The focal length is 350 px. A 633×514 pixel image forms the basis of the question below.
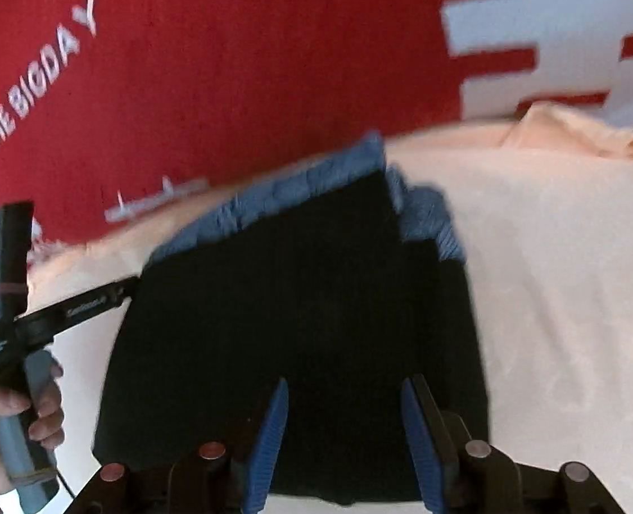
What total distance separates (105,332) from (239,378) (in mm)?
302

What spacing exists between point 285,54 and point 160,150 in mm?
137

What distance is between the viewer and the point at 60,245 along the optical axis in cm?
42.4

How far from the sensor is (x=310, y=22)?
16.8 centimetres

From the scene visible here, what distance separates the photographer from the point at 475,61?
0.17 m

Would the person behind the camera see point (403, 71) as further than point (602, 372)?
Yes

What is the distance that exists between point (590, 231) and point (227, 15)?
0.26 m

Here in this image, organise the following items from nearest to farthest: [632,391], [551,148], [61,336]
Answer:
[632,391], [551,148], [61,336]

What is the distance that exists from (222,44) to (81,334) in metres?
0.41

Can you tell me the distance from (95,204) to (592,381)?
463 millimetres

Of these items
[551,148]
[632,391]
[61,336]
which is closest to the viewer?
[632,391]

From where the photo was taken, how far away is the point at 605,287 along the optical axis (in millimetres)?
155

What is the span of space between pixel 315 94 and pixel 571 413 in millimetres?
250

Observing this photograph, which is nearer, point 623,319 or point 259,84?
point 623,319

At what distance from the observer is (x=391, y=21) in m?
0.16

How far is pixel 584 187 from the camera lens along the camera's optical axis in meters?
0.18

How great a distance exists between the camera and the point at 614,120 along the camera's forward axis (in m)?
0.17

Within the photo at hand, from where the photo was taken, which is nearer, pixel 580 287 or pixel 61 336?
pixel 580 287

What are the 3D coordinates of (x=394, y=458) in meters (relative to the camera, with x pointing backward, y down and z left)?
(-0.128, 0.086, -0.033)

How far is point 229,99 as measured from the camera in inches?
8.65

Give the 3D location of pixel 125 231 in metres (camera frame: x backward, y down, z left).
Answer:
(-0.385, -0.038, 0.238)

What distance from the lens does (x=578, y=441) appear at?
13.0cm

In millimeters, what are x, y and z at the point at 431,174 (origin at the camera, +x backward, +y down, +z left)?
(-232, -60, -80)
